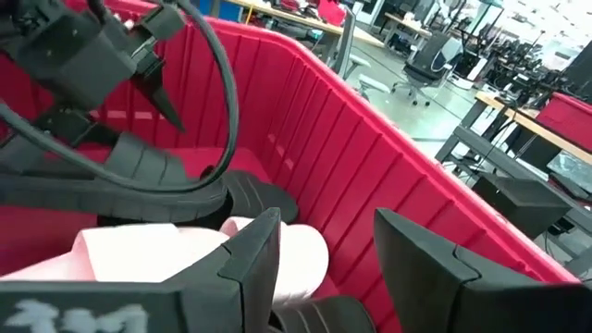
**Question:** For this image, determine the depth of the surface at (x=56, y=74). In cm, please.
**Answer:** 18.9 cm

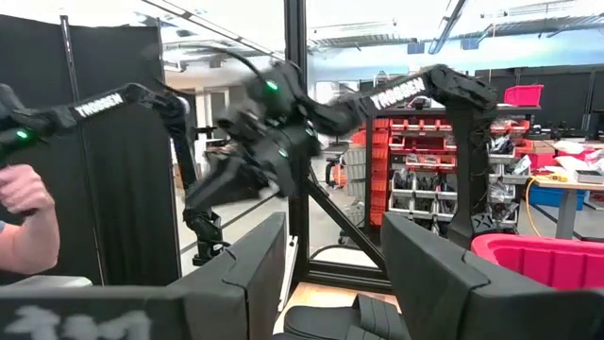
**Question:** For this image, determine the depth of the surface at (x=297, y=288). In cm, please.
**Answer:** 64.4 cm

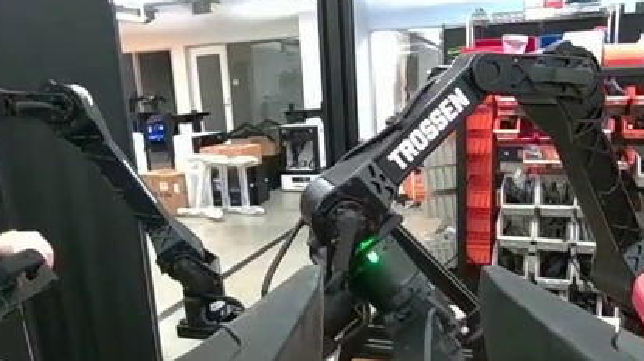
**Question:** For this image, determine the depth of the surface at (x=505, y=67). In cm, please.
**Answer:** 45.7 cm

